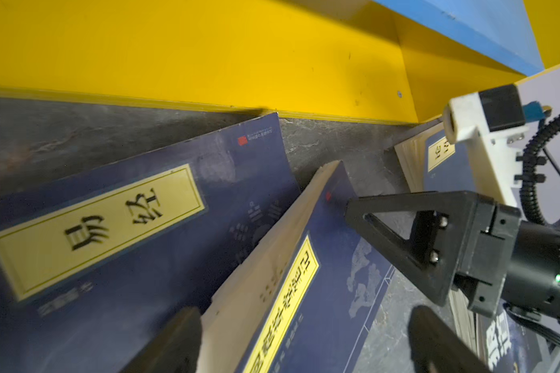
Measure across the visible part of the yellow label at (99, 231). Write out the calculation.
True size ≈ 3.0 cm
Endpoints: (87, 199), (109, 256)
Apparent size = √((109 − 87)² + (256 − 199)²) = 61 px
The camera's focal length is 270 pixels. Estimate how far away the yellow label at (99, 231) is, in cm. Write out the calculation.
Distance = focal length × true size / apparent size = 270 × 3.0 / 61 = 13.3 cm
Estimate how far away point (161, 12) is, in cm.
18.9
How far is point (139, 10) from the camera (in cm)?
18.0
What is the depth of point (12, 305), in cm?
11.9
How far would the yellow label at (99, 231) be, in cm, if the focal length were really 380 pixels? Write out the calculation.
Distance = focal length × true size / apparent size = 380 × 3.0 / 61 = 18.7 cm
